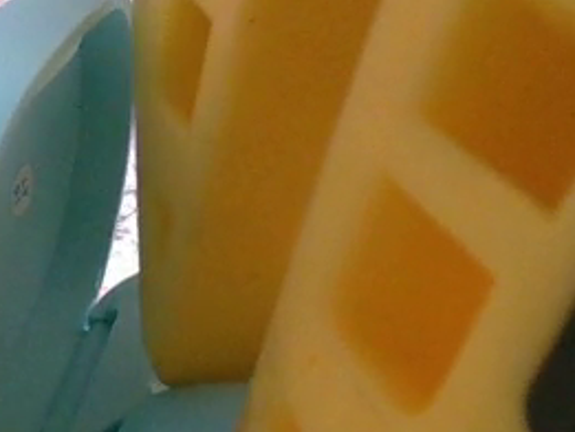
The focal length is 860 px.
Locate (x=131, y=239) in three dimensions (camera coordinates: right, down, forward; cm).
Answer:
(-7.4, 1.1, 39.9)

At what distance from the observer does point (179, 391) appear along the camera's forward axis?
0.076 meters

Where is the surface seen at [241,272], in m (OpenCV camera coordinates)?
(-0.004, 0.005, 0.071)

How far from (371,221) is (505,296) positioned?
0.035ft

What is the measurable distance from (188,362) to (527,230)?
45 millimetres

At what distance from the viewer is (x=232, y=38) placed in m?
0.061

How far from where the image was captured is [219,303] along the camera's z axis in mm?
72

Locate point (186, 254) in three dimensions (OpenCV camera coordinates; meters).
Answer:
(-0.008, 0.003, 0.069)

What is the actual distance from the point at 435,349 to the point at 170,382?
0.135 ft

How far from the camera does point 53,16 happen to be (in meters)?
0.072

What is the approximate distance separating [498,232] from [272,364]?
0.021 metres

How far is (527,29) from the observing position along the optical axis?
0.036 meters

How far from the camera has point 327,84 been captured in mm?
65

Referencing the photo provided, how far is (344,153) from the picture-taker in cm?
4.7

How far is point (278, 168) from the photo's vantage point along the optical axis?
6.7 centimetres

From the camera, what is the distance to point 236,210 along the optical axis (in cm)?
6.8
